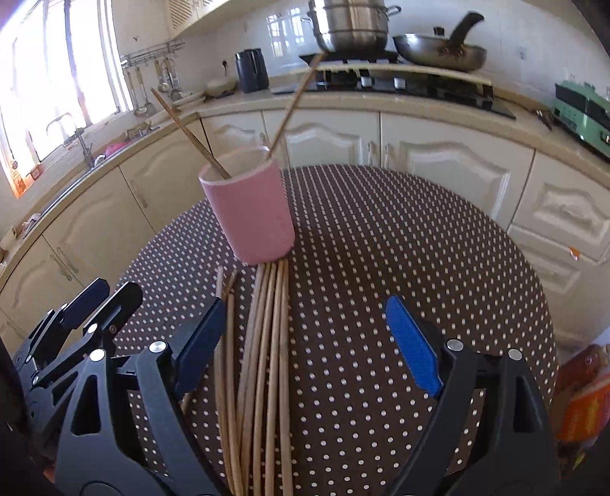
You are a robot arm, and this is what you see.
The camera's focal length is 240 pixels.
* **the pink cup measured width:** 7.5 centimeters
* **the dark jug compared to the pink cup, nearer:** The pink cup
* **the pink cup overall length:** 13.4 centimeters
